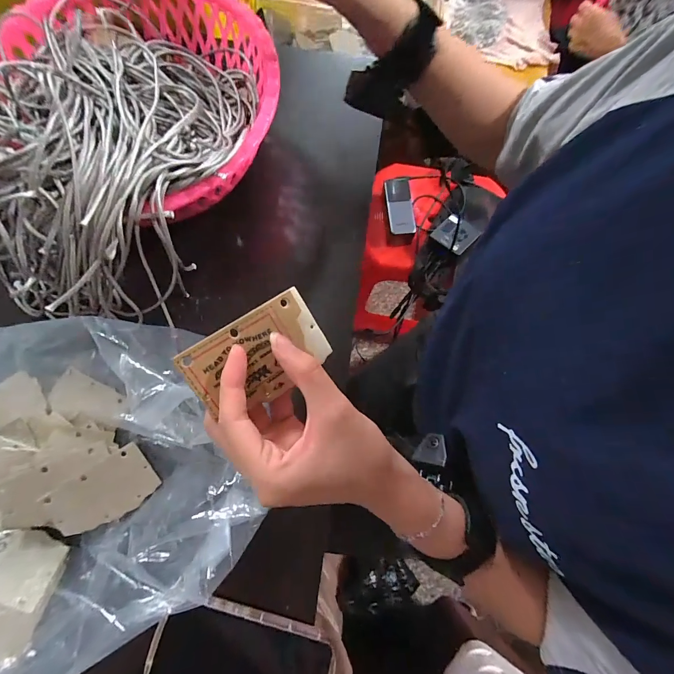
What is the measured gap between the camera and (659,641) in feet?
0.503

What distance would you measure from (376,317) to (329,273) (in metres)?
0.534

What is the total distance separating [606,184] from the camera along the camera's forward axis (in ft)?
0.655

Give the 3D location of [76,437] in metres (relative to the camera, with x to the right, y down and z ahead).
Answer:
(-0.252, 0.097, 0.320)

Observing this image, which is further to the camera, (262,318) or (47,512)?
(47,512)

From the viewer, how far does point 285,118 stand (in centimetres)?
44.9

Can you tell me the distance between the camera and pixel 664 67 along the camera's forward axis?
21.0cm

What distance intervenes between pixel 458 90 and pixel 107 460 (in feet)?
2.493

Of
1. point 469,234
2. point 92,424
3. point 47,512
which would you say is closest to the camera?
point 47,512

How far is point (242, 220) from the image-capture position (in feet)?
1.314

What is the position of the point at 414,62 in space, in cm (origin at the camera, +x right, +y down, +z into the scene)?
(7.4, -26.1, 31.5)

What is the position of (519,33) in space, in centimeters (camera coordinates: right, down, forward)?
(43.8, -72.8, 79.6)

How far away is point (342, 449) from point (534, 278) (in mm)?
175

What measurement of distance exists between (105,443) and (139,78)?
1.208 feet

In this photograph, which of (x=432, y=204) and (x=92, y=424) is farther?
(x=432, y=204)

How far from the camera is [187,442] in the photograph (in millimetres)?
312

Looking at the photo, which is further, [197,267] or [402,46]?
[197,267]

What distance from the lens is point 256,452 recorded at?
0.176 m

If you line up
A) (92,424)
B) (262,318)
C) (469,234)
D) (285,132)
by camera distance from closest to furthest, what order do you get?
1. (262,318)
2. (92,424)
3. (285,132)
4. (469,234)

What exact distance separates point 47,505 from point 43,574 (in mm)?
62

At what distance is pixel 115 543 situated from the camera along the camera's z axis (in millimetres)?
309

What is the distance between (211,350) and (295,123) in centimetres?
40.3

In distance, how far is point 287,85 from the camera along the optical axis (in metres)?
0.447
